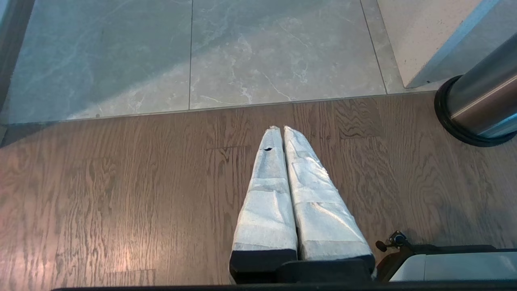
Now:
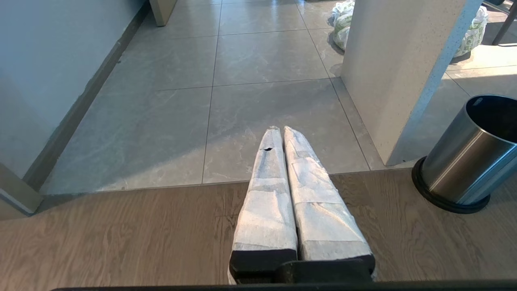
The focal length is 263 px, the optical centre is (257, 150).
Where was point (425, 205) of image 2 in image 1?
[443, 136]
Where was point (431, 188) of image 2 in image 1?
[453, 116]
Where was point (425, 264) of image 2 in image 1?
[431, 201]
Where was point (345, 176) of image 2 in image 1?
[356, 101]
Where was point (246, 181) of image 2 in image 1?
[241, 107]
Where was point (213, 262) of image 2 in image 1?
[208, 200]
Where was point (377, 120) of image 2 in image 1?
[406, 28]
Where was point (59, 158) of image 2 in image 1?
[13, 76]
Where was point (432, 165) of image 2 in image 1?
[462, 92]
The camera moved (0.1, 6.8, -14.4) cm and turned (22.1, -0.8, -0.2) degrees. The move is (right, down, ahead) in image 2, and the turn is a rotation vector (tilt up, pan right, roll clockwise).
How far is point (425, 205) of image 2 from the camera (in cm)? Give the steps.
Same point in image 1: (443, 136)
Lens distortion: small
Corrected for the turn = (443, 136) rotated by (-22.1, 0.8, 0.2) degrees = (459, 242)
Disparity in y = 242 - 205 = 37 px
Pixels from centre = 242 - 150 = 92 px
Depth = (focal length * move down - pixels from centre * move ahead) / disparity = (263 * 6.8 - 92 * (-14.4)) / 37 = (1788.4 - (-1324.8)) / 37 = 3113.2 / 37 = 84.1 cm
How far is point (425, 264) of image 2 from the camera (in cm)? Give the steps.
Same point in image 1: (431, 201)
Lens distortion: small
Corrected for the turn = (431, 201) rotated by (-22.1, 0.8, 0.2) degrees = (467, 323)
Disparity in y = 323 - 264 = 59 px
Pixels from centre = 323 - 150 = 173 px
Depth = (focal length * move down - pixels from centre * move ahead) / disparity = (263 * 6.8 - 173 * (-14.4)) / 59 = (1788.4 - (-2491.2)) / 59 = 4279.6 / 59 = 72.5 cm
